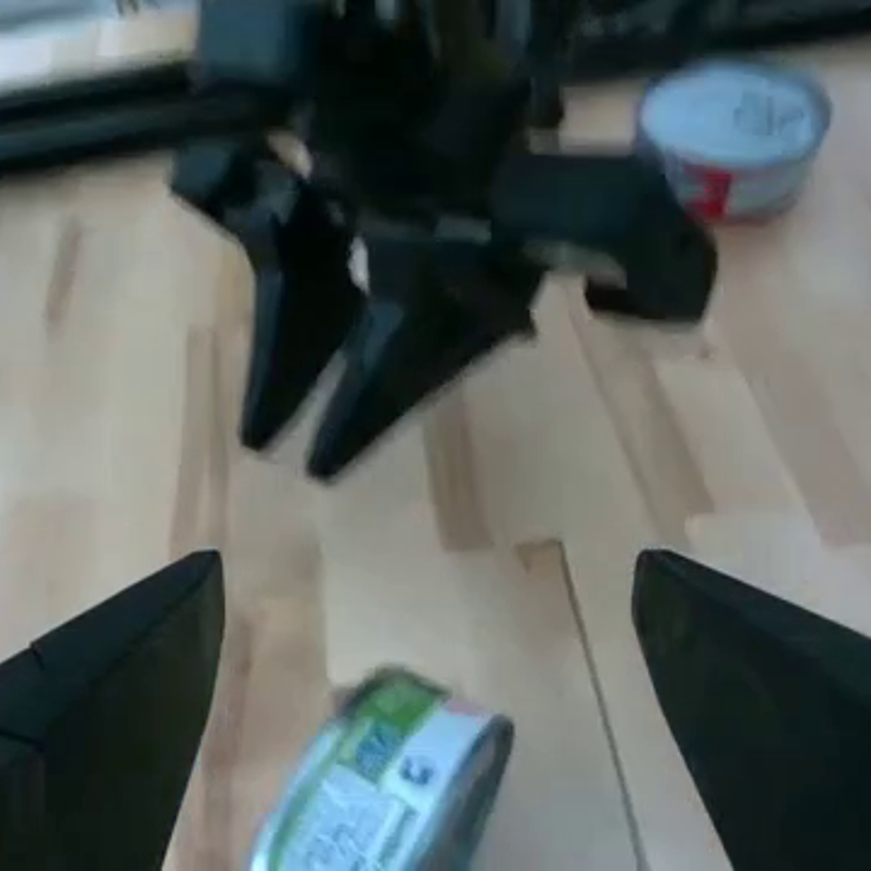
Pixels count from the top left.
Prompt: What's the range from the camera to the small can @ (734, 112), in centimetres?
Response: Maybe 36.1 cm.

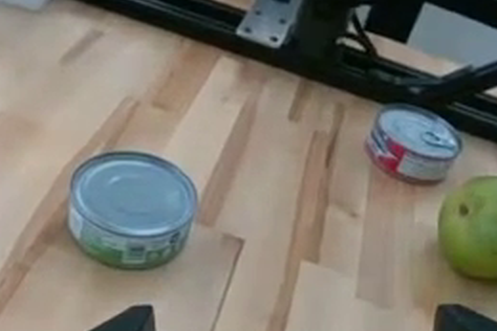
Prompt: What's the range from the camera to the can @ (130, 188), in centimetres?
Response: Maybe 41.8 cm.

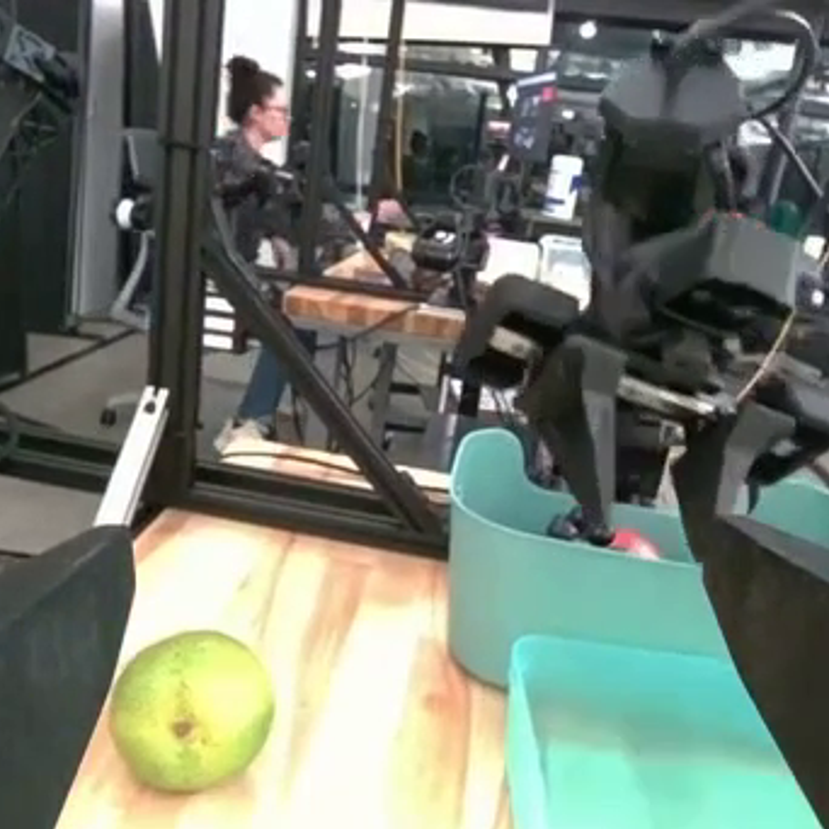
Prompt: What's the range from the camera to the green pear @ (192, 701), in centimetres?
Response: Maybe 37.2 cm.

